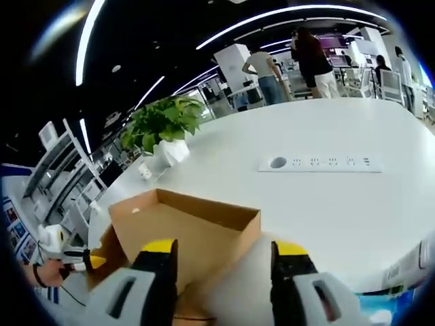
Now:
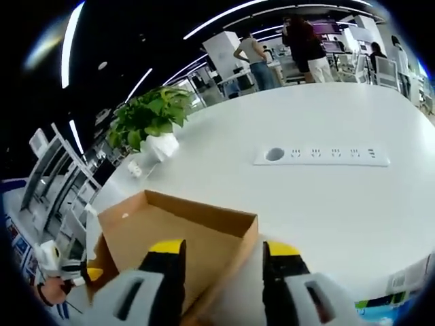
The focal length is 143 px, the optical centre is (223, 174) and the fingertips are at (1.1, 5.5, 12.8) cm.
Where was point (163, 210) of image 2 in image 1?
[172, 208]
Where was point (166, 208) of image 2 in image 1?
[175, 206]
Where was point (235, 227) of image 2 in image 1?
[238, 222]
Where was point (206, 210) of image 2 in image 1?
[213, 206]
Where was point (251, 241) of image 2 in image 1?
[254, 236]
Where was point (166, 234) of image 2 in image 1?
[172, 229]
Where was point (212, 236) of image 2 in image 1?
[214, 230]
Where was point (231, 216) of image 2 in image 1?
[235, 212]
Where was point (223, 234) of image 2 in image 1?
[225, 228]
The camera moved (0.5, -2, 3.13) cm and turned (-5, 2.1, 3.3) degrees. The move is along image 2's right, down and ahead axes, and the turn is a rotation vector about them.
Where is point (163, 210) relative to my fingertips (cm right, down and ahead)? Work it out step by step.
Same point in image 1: (172, 208)
Lens distortion: small
Corrected for the turn = (172, 208) rotated by (5, -2.1, -3.3) degrees = (169, 198)
Parallax in y = 198 − 210 = -12 px
Pixels from centre = 198 − 174 = 24 px
Depth = (focal length × move down − pixels from centre × move ahead) / parallax = (143 × (-2) − 24 × 3.13) / (-12) = (-286 − 75.12) / (-12) = -361.12 / (-12) = 30.1 cm
Right of the camera ≈ -13.9 cm
Down from the camera ≈ 8.3 cm
From the fingertips = (right, down, depth) − fingertips = (-13.9, 8.3, 30.1) − (1.1, 5.5, 12.8) = (-15.0, 2.8, 17.3) cm
If I closed now, would that point be between the fingertips? no
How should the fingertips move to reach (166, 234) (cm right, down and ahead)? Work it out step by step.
Same point in image 1: (172, 229)
Lens distortion: too large to triangulate
Depth by eye ≈ 20.7 cm
Right of the camera ≈ -9.3 cm
Down from the camera ≈ 9.8 cm
From the fingertips = (right, down, depth) − fingertips = (-9.3, 9.8, 20.7) − (1.1, 5.5, 12.8) = (-10.4, 4.3, 7.9) cm
If I closed now, would that point be between the fingertips? no
